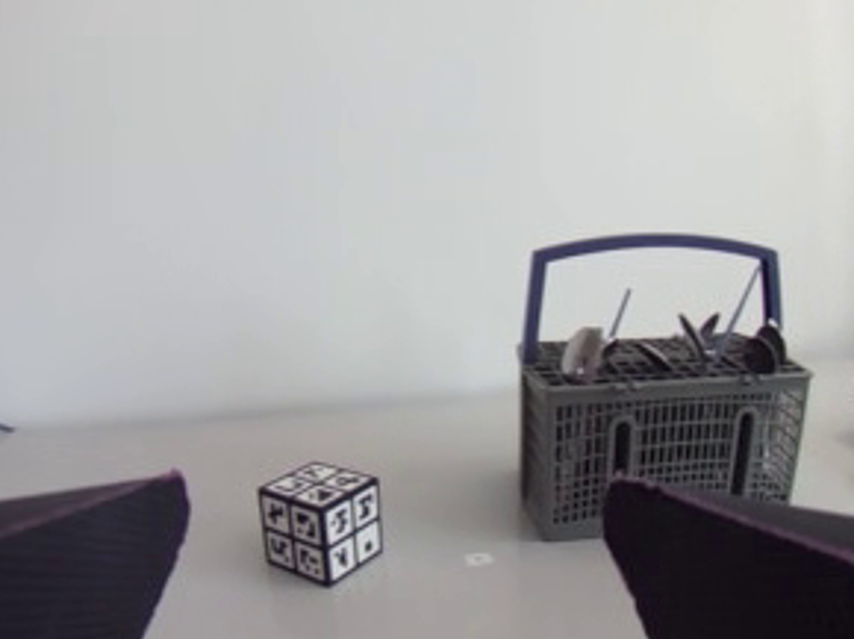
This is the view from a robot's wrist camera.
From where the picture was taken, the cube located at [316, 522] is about 0.42 meters away.
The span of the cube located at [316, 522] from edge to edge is 0.08 meters.
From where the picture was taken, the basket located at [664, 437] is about 0.45 meters away.
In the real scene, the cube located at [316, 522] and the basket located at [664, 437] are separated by 0.25 meters, point to point.
